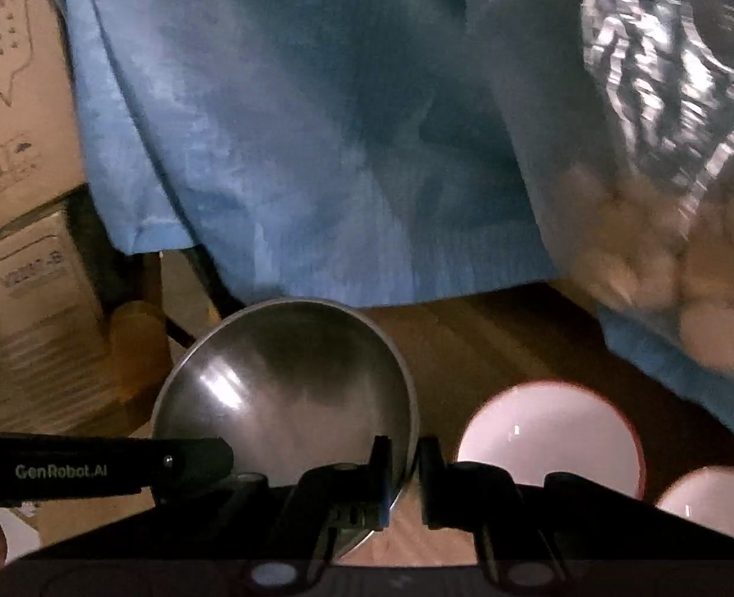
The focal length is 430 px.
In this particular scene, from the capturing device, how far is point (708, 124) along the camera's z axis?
9.0cm

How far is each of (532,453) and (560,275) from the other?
0.08 metres

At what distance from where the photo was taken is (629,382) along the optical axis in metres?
0.21

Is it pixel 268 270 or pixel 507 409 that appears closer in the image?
pixel 507 409

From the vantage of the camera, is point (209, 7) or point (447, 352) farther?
point (447, 352)

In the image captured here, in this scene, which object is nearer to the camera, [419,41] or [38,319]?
[419,41]

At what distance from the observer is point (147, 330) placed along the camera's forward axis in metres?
0.29

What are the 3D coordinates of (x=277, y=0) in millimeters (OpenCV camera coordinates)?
(-44, -137, 165)

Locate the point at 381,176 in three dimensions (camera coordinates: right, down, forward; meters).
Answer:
(0.008, -0.071, 0.251)

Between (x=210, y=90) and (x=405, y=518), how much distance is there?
227mm

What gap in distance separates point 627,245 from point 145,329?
302 mm

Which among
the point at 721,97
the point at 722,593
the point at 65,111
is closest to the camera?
the point at 722,593

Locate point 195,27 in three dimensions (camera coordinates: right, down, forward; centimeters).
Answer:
(-8.2, -12.8, 16.6)

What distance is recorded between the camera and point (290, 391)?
19.1cm

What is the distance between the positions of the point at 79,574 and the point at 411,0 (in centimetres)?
20.8

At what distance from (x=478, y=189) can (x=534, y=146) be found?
9.8cm

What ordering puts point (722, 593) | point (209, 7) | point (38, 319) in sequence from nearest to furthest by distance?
1. point (722, 593)
2. point (209, 7)
3. point (38, 319)

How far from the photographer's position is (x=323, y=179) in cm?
24.2

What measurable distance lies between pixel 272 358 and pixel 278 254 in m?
0.07

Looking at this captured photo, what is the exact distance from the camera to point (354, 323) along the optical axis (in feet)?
0.58

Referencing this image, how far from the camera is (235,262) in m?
0.24

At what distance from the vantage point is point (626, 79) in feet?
0.32

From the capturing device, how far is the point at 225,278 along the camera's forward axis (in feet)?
0.80
